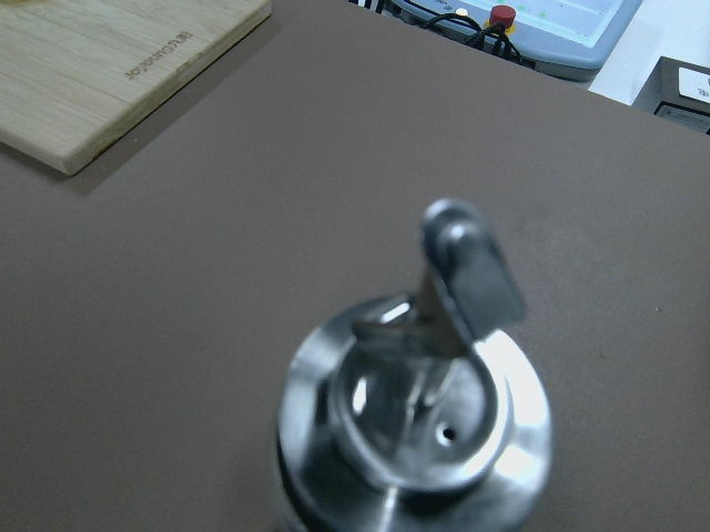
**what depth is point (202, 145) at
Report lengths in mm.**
Estimated at 362 mm.

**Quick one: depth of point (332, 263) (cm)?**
Depth: 31 cm.

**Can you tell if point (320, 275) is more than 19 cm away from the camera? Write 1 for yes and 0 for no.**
1

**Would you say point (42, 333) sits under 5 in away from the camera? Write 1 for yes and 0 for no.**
0

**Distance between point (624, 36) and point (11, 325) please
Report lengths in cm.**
My estimate is 73 cm.

